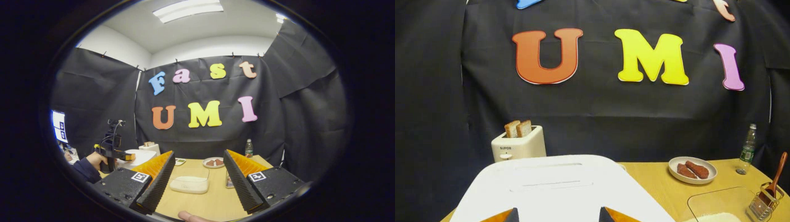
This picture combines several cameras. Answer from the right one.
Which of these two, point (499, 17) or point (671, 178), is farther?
point (499, 17)

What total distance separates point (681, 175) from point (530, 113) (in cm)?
60.6

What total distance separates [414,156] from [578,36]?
32.94 inches

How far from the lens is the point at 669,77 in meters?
0.713

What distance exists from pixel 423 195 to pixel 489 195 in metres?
0.592

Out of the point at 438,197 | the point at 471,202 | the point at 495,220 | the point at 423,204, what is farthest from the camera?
the point at 438,197

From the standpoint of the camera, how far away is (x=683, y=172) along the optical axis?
500mm

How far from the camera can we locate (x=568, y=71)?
2.293ft

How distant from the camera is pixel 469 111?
654 mm

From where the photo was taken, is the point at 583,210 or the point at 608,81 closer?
the point at 583,210

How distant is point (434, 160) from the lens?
0.457 meters

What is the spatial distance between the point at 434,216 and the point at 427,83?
616 millimetres

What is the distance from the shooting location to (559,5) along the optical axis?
0.676 meters

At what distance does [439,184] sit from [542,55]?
741 millimetres

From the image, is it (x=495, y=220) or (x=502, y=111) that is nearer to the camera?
(x=495, y=220)

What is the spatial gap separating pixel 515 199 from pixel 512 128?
0.369 meters

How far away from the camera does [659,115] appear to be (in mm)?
719

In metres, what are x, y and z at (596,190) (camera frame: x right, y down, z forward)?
(0.007, 0.105, 0.192)

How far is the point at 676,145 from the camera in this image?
2.413ft

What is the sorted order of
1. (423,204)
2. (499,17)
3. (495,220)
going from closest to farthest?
(495,220) < (423,204) < (499,17)

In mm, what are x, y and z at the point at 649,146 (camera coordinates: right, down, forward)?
(251, 162, 730)

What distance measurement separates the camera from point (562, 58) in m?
0.695

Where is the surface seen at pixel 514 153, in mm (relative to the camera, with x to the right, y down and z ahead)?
(-202, 123, 418)
